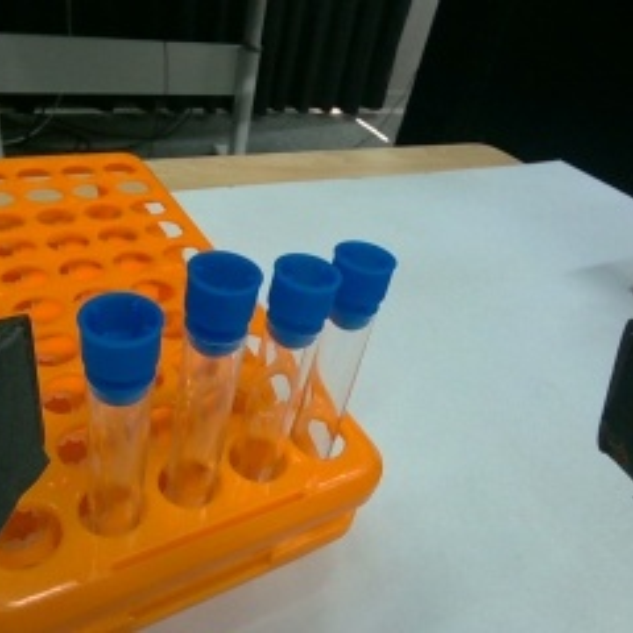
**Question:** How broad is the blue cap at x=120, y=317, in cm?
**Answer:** 1.4cm

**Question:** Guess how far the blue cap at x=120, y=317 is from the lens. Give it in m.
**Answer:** 0.114m

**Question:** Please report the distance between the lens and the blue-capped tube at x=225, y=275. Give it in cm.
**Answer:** 12.5cm

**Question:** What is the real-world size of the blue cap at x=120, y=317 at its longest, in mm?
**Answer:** 22mm

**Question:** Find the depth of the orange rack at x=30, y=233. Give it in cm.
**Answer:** 25.1cm

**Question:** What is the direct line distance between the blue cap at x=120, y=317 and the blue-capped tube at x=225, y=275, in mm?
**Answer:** 25mm

